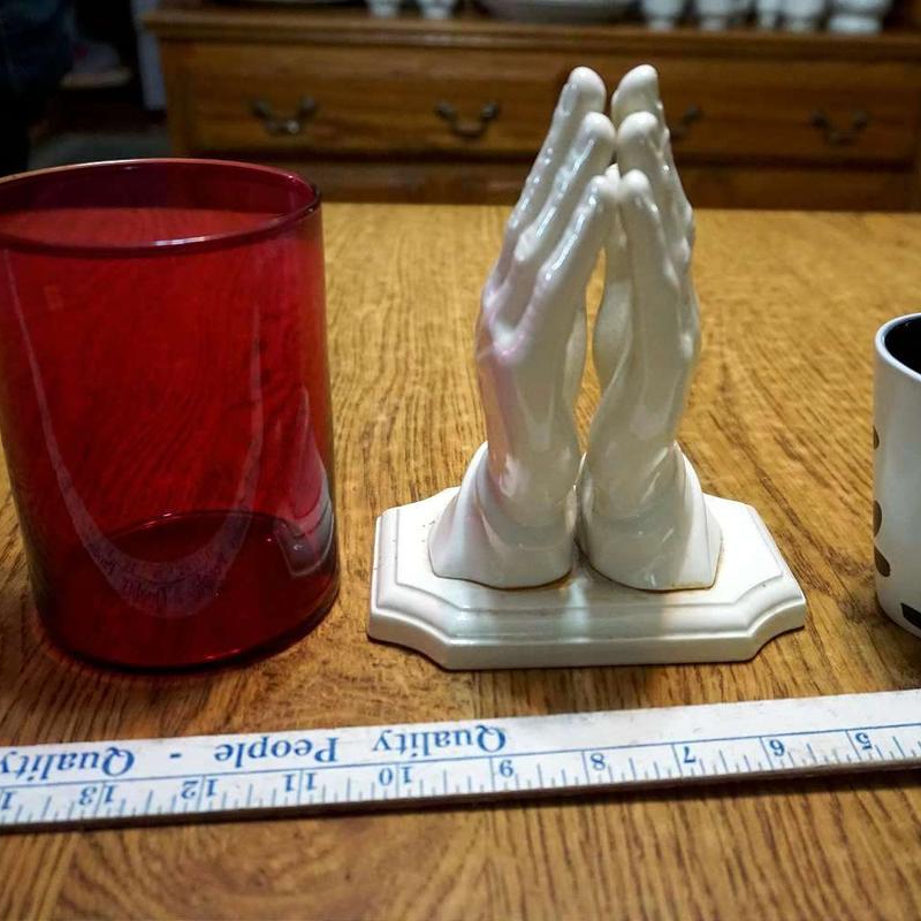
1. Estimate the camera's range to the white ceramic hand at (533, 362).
roughly 37.8 cm
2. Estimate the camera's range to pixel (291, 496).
roughly 43.3 cm
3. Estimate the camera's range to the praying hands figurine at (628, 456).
roughly 41.0 cm
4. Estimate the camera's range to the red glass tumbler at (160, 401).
roughly 40.8 cm
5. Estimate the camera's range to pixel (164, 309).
roughly 38.1 cm
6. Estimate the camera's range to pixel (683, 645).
roughly 42.3 cm
